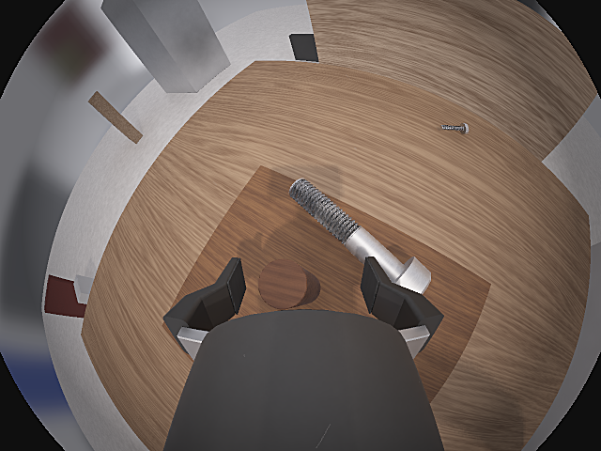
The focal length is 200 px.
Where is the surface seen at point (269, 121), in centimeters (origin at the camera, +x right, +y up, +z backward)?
(-4.0, 13.2, -23.2)

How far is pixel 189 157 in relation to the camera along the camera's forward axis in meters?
0.245

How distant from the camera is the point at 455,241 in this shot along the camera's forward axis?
0.142 m

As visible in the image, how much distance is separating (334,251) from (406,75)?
540 millimetres

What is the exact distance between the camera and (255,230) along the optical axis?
0.602ft

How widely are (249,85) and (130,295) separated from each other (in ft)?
1.215

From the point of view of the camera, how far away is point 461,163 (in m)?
0.163

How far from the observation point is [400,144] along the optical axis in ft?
0.605

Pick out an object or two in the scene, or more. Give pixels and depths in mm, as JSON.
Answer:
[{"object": "cylinder", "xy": [287, 285], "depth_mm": 98}, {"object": "bolt", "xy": [359, 237], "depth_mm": 134}]

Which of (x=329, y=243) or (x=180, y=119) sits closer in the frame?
(x=329, y=243)

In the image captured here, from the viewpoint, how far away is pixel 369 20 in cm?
28.7

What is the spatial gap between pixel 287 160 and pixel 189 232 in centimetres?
13.4

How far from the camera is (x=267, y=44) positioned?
5.438ft

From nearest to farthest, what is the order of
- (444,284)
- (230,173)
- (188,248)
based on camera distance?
(444,284), (188,248), (230,173)

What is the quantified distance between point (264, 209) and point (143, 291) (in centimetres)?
19.0

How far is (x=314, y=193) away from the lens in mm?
155

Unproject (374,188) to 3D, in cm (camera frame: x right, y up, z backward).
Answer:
(6.7, 3.4, -17.5)

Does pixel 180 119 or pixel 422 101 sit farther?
pixel 180 119
